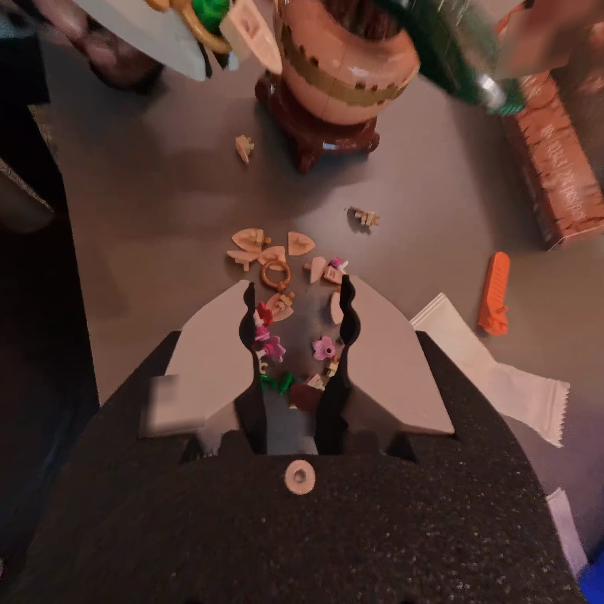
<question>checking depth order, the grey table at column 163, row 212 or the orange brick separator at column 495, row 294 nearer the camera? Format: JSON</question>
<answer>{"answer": "grey table"}</answer>
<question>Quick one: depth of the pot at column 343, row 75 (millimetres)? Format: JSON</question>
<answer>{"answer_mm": 123}</answer>
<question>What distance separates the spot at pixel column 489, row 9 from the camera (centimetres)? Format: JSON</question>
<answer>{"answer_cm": 28}</answer>
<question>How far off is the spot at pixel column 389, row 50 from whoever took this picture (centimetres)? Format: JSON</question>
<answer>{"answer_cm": 12}</answer>
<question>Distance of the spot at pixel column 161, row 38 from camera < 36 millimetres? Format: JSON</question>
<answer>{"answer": false}</answer>
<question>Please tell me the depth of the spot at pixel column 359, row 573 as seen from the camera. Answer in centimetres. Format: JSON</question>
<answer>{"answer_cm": 4}</answer>
